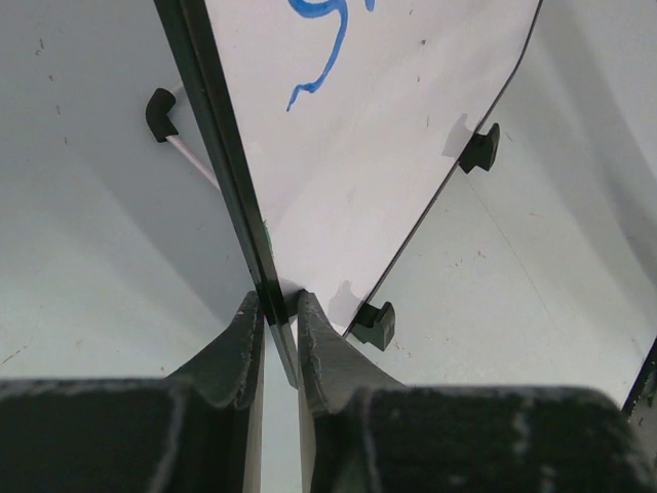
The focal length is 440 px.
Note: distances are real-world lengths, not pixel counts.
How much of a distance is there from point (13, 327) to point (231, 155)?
14.4 cm

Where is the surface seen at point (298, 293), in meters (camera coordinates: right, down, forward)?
(-0.010, 0.015, 0.140)

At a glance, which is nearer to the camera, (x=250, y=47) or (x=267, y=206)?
(x=250, y=47)

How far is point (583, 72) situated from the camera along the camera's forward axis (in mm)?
438

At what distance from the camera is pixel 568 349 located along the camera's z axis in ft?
1.156

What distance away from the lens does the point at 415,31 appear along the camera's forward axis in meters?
0.149

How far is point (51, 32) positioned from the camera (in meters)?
0.195

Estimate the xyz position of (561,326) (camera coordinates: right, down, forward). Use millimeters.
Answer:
(177, 61, 352)

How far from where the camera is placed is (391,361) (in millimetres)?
265

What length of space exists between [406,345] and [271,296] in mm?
162

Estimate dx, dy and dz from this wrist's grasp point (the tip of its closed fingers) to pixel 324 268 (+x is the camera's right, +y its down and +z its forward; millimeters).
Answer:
(13, -11, 16)

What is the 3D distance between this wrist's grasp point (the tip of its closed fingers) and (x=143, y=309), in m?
0.085

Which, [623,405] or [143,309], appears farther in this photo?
[623,405]

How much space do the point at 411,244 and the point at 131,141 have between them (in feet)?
0.579

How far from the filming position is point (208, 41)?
7.1 cm

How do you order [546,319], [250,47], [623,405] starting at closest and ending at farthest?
[250,47] < [546,319] < [623,405]

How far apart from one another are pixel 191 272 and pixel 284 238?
10.1cm

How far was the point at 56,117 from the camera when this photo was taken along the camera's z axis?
0.622ft

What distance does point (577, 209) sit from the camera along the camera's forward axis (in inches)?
15.43

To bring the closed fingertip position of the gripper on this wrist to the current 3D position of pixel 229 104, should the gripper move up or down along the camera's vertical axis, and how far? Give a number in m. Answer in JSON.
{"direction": "up", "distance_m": 0.046}

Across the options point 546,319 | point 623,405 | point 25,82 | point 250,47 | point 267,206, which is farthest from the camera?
point 623,405

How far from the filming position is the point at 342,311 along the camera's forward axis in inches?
8.25

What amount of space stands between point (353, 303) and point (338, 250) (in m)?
0.059

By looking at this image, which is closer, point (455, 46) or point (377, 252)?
point (455, 46)

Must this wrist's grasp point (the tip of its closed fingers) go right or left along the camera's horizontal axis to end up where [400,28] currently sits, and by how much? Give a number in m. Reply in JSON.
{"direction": "right", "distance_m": 0.037}

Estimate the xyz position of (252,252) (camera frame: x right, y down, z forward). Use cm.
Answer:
(-2.0, 0.1, 11.4)

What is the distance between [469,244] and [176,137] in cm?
20.8
